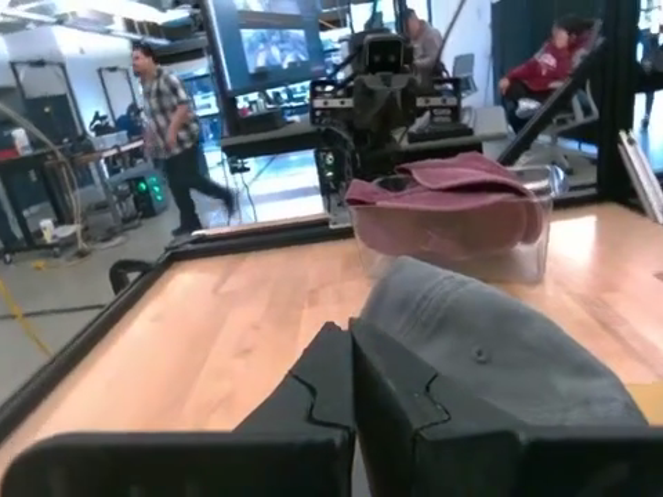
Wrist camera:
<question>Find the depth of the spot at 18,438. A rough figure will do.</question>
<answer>39 centimetres</answer>
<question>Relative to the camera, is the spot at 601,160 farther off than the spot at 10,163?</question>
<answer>no</answer>
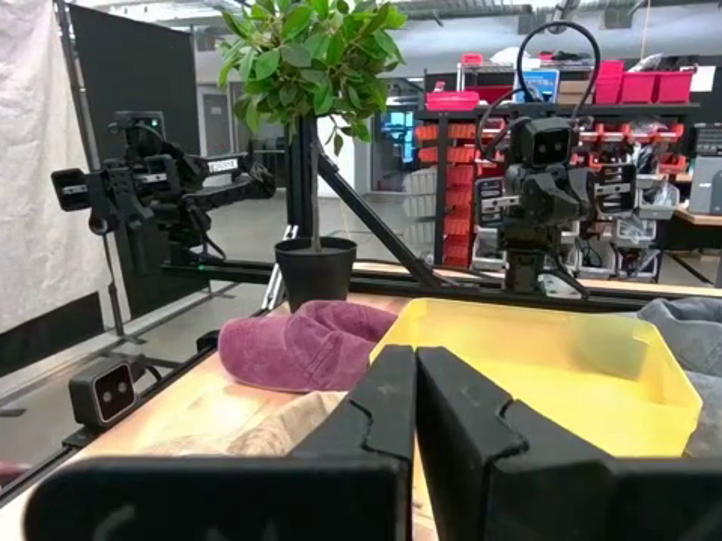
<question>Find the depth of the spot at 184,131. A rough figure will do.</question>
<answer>298 centimetres</answer>
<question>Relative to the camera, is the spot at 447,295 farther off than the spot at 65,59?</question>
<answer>no</answer>
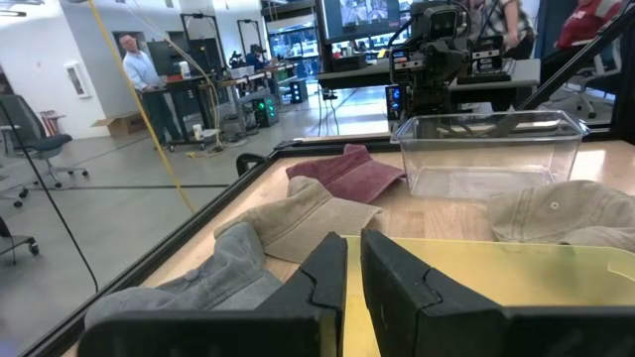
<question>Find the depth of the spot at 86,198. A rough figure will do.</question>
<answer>333 centimetres</answer>
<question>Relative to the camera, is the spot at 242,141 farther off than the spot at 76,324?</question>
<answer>yes</answer>
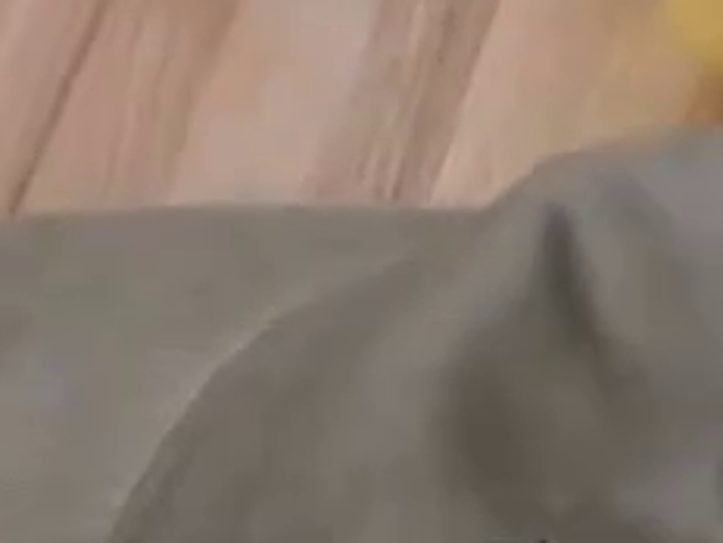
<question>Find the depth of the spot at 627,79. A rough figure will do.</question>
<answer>19 centimetres</answer>
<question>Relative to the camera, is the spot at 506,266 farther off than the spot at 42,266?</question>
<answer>no</answer>
